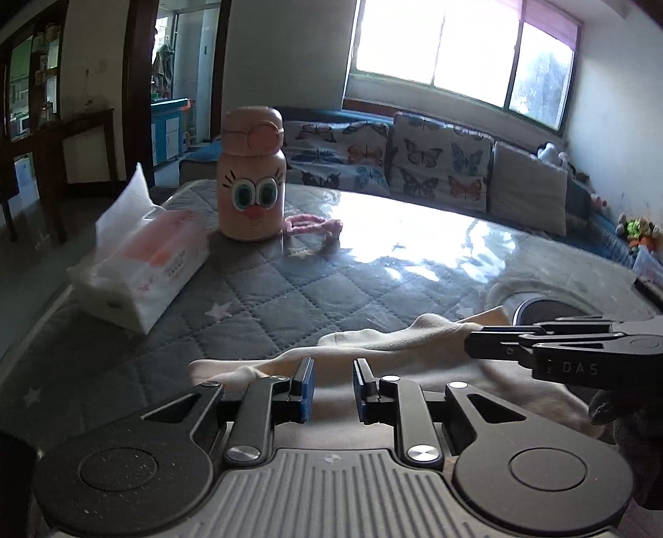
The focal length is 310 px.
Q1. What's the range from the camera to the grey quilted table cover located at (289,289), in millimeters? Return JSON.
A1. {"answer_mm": 290}

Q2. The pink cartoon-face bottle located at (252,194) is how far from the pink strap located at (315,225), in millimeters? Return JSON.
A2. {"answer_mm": 84}

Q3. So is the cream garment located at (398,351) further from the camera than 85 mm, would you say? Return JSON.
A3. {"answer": true}

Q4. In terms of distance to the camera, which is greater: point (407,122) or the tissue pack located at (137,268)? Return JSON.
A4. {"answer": "point (407,122)"}

